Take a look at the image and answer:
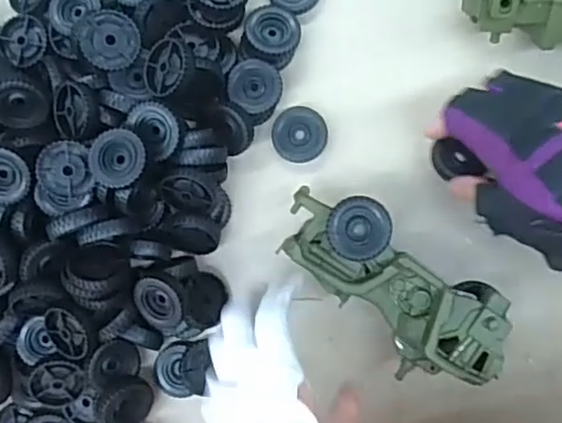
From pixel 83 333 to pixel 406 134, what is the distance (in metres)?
0.298

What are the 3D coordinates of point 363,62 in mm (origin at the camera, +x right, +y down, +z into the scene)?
(68, -123, 513)

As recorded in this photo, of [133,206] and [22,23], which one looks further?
[22,23]

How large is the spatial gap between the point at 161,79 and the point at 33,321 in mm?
223

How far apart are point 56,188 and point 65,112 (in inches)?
2.40

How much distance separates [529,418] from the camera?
0.482 metres

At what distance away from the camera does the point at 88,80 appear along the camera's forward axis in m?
0.490

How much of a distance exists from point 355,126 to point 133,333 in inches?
9.54

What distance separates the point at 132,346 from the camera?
50.9 cm

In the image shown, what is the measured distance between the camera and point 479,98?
41.0 cm

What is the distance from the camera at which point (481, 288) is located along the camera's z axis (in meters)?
0.486

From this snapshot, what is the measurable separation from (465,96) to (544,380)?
23.5cm

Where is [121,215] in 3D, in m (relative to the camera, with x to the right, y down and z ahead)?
(-0.121, 0.003, 0.477)

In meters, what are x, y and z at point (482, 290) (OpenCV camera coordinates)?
(0.157, 0.062, 0.485)

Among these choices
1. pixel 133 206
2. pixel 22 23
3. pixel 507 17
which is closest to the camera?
pixel 507 17

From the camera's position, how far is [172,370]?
518 millimetres

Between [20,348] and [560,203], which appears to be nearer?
[560,203]

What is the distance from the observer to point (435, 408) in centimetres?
49.9

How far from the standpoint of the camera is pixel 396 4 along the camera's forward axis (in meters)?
0.512

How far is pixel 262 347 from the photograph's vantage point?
1.239 ft

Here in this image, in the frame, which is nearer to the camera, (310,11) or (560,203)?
(560,203)

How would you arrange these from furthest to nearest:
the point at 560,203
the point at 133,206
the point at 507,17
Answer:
the point at 133,206
the point at 507,17
the point at 560,203

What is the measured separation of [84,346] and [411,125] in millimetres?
310
